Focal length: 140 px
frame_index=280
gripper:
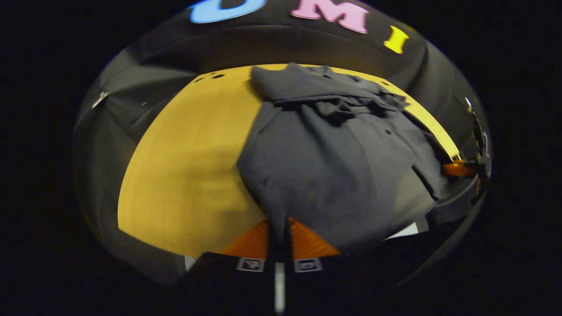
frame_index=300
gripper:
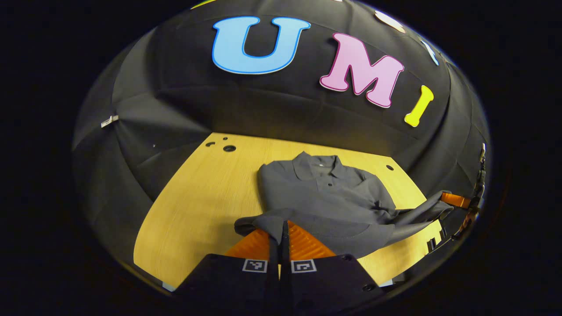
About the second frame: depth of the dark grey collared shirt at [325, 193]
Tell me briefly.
Approximately 380 mm.
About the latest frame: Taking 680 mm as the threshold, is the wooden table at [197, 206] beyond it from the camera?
no
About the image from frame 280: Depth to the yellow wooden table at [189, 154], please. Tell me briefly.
Close to 199 mm.
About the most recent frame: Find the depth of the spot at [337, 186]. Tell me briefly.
About 440 mm from the camera.
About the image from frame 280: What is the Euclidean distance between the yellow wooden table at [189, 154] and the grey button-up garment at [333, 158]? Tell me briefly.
My estimate is 225 mm.
